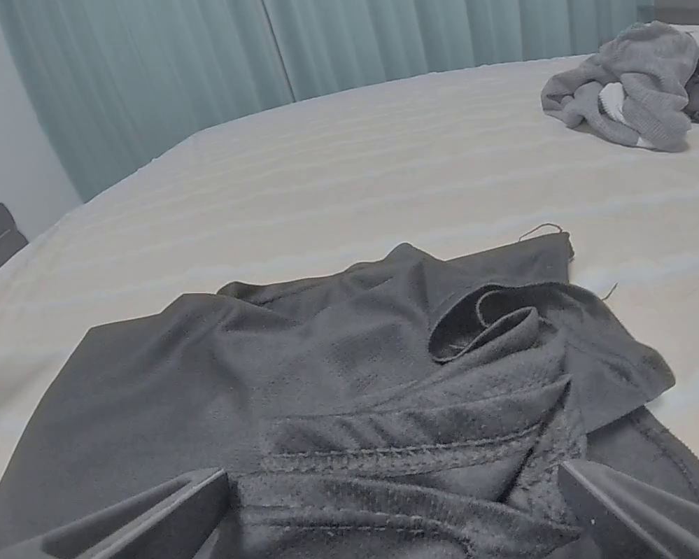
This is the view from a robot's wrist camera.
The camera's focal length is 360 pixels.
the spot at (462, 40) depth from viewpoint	1.25 meters
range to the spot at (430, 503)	0.08 meters
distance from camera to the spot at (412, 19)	1.24 meters
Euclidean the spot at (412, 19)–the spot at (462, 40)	0.21 meters
